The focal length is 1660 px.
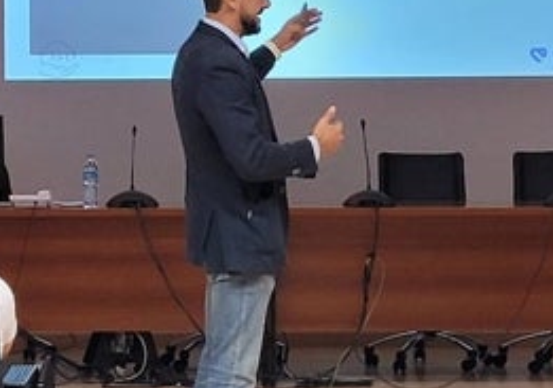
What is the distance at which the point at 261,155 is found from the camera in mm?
4383

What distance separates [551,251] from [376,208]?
2.63 feet

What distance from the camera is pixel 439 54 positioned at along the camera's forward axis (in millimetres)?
8044

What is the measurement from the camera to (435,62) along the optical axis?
26.4 ft

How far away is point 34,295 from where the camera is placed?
7265 mm

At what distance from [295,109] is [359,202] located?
3.49 ft

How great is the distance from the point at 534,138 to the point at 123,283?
2.25 m

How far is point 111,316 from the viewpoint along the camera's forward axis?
726 centimetres

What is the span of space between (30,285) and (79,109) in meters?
1.27

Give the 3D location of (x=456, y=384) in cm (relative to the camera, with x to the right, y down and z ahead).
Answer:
(79, 84, 729)

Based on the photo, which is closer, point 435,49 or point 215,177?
point 215,177

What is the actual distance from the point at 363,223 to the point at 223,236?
282 centimetres

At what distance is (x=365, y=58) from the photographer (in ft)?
26.4

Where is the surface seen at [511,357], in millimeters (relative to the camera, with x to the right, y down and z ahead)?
(1143, 793, 8053)

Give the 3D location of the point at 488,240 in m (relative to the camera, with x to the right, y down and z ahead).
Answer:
(0.93, 0.20, 7.25)

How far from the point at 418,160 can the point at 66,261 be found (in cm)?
169

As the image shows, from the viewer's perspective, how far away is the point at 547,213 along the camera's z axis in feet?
23.5

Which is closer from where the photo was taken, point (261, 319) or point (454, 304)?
point (261, 319)

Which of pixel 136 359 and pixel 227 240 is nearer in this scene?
pixel 227 240

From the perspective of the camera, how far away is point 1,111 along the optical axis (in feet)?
27.2

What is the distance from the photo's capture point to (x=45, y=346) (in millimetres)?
7628
